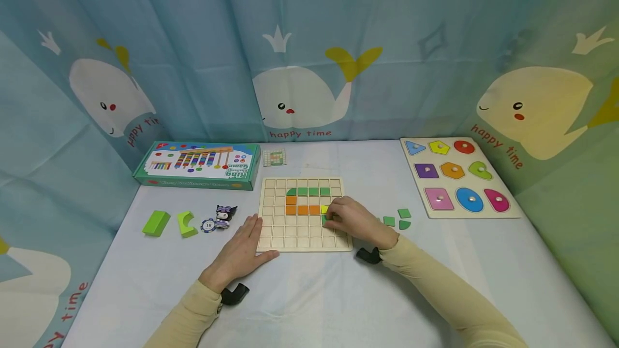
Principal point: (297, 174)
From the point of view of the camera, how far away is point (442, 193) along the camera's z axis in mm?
600

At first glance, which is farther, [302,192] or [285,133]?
[285,133]

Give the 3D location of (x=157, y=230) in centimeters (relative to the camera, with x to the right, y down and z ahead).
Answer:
(-33.2, 14.9, 54.5)

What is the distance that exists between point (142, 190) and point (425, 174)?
785 millimetres

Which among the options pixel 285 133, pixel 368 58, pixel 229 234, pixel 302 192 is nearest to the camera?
pixel 368 58

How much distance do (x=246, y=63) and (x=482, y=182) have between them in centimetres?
68.5

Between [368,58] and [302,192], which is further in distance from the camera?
[302,192]

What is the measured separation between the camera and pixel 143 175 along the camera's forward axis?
0.614 m

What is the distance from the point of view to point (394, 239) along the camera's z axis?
43.5 cm

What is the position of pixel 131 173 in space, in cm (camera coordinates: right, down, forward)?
(-43.9, 0.1, 60.7)

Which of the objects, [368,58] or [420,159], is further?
[420,159]

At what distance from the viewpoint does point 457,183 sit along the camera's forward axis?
62.1 cm

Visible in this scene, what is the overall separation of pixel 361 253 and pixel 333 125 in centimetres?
39.1

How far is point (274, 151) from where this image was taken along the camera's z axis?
2.356 feet

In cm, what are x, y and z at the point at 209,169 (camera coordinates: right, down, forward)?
(-23.7, -1.1, 61.4)

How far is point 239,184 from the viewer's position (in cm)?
60.2

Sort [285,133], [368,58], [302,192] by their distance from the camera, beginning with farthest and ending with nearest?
[285,133] > [302,192] > [368,58]

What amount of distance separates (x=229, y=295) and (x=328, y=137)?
0.525 m

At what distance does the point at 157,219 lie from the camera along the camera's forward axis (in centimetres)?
54.5

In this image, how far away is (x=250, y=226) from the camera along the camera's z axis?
0.531 m

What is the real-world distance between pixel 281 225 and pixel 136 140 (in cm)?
56.8

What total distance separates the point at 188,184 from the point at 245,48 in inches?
15.57

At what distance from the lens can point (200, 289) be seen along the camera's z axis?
1.302 ft
